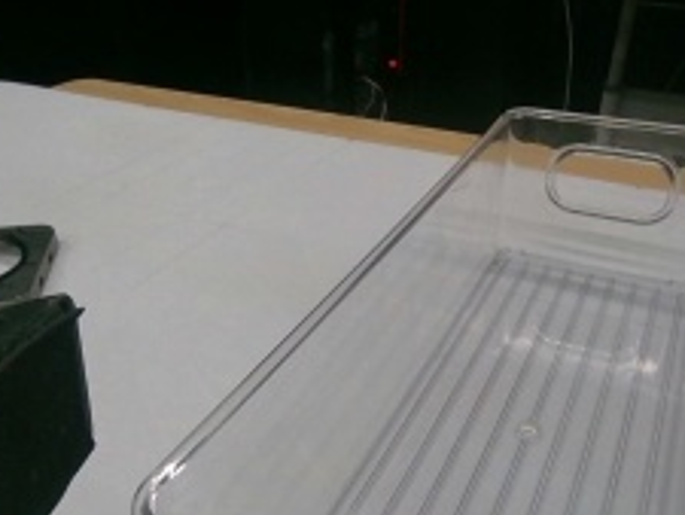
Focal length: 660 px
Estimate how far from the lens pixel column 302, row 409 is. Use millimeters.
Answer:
173 millimeters
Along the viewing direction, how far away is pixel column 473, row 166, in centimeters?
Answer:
26.6 centimeters
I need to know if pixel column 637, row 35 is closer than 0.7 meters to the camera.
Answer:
no
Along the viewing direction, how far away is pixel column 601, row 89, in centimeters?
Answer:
165.7 centimeters
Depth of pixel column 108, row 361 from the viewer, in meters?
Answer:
0.274 meters
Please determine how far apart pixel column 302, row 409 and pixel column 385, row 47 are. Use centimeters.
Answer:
213.7 centimeters
